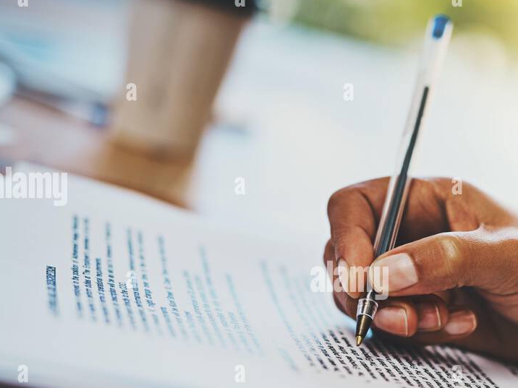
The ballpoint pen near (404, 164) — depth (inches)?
14.0
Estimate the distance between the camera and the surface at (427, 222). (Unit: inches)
15.9
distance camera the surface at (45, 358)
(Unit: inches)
9.9
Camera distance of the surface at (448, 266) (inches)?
13.1
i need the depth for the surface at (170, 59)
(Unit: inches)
20.0
